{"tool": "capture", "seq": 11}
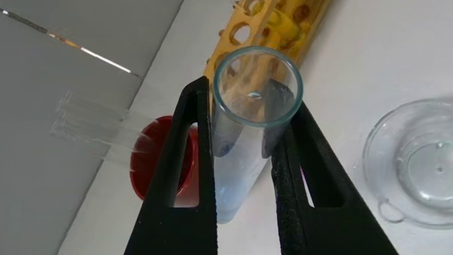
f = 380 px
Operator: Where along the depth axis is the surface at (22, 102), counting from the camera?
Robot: 42.2 cm
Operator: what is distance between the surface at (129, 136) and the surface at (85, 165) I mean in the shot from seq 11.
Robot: 7.5 cm
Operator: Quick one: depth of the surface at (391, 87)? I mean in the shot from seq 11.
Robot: 33.4 cm
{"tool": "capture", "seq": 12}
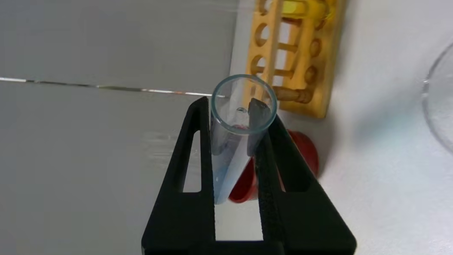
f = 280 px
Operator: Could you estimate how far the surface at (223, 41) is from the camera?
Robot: 46.5 cm
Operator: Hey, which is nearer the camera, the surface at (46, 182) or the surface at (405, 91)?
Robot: the surface at (405, 91)
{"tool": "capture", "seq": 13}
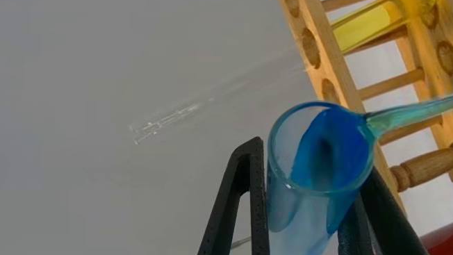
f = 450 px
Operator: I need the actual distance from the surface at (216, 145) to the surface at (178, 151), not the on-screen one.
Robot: 3.6 cm
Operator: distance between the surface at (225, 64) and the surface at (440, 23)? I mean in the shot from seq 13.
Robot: 23.5 cm
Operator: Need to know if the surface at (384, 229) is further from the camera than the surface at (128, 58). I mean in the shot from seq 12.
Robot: nope
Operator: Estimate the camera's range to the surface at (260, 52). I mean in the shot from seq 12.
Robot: 26.3 cm
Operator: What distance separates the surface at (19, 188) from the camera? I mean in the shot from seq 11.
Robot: 46.4 cm
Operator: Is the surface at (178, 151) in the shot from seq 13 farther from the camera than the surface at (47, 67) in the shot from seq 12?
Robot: yep
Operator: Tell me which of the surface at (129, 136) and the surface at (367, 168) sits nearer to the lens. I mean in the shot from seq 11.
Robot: the surface at (367, 168)
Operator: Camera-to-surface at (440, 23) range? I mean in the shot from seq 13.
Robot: 24.7 cm
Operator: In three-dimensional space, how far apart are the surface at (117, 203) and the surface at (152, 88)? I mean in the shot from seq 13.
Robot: 11.5 cm
